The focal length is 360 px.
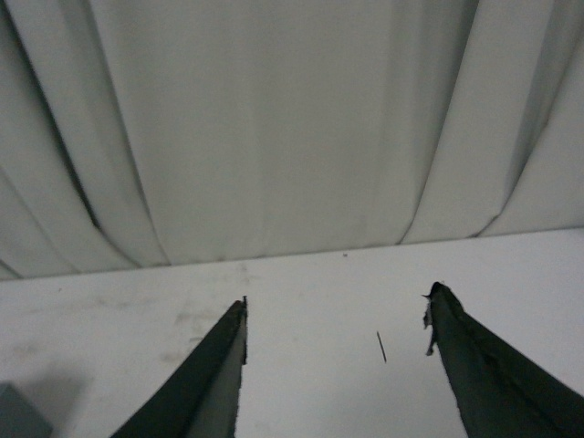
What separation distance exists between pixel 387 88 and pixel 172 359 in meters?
0.367

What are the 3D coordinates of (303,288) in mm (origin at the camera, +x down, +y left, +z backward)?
(86, -14, -476)

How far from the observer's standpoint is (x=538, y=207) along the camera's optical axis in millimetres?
500

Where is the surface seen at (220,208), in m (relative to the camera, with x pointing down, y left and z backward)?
(-0.018, 0.088, -0.444)

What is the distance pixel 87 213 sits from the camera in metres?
0.417

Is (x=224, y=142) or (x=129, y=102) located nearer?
(x=129, y=102)

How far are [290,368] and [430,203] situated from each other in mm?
268

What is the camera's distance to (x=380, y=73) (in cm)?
35.2

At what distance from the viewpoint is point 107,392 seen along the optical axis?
36.8 cm

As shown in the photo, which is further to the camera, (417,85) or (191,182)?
(191,182)

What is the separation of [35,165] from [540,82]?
0.540 meters

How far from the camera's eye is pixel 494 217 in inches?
20.02

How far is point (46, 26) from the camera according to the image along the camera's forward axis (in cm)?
29.7

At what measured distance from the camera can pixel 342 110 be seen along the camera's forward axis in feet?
1.225

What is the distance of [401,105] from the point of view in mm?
379

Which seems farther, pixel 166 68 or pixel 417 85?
pixel 417 85

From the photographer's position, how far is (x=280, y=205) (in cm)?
45.1

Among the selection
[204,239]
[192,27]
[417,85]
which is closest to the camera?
[192,27]

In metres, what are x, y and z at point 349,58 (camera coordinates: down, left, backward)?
(-0.155, -0.053, -0.341)

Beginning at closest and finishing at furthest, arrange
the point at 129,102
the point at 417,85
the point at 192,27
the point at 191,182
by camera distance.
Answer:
1. the point at 192,27
2. the point at 129,102
3. the point at 417,85
4. the point at 191,182

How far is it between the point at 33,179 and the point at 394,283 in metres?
0.438

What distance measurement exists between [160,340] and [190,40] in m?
0.320

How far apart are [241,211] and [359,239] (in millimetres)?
173
